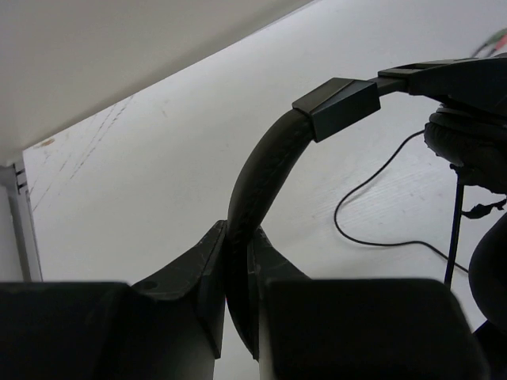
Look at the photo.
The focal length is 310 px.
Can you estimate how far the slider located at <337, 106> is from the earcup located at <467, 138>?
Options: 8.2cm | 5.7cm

5.7cm

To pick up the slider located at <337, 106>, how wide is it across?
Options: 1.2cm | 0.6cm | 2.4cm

2.4cm

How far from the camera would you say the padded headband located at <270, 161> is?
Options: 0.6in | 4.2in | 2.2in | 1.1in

4.2in

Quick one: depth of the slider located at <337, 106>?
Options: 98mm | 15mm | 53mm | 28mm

98mm

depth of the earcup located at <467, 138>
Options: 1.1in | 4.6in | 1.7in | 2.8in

4.6in

